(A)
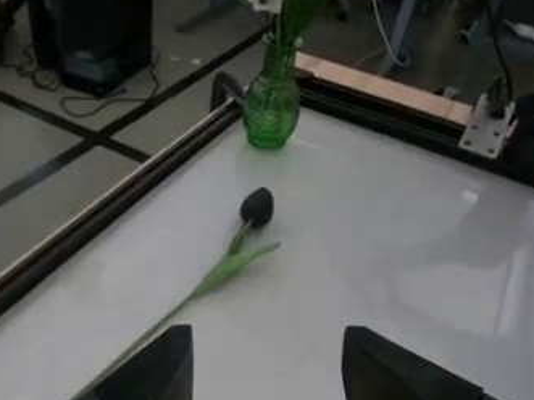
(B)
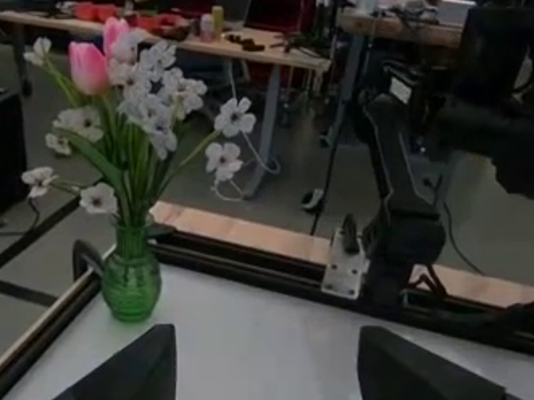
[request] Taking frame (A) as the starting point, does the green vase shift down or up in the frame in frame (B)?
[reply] down
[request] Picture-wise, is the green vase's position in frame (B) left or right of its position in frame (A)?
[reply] left
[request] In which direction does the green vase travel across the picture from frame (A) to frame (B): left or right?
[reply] left
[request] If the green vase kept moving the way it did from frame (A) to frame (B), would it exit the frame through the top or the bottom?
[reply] the bottom
